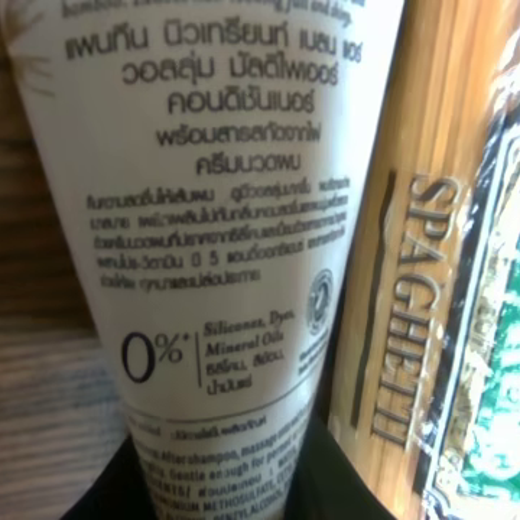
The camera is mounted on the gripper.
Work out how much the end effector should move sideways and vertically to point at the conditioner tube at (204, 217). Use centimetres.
0.1 cm to the left, 5.4 cm up

